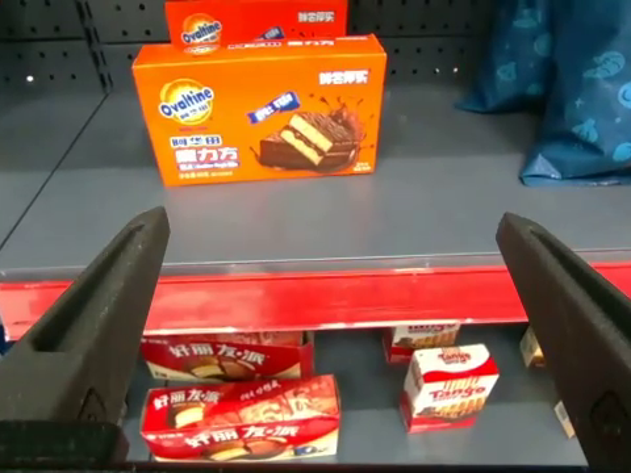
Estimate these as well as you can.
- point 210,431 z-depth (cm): 52.8
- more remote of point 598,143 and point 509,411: point 509,411
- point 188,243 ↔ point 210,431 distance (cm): 33.2
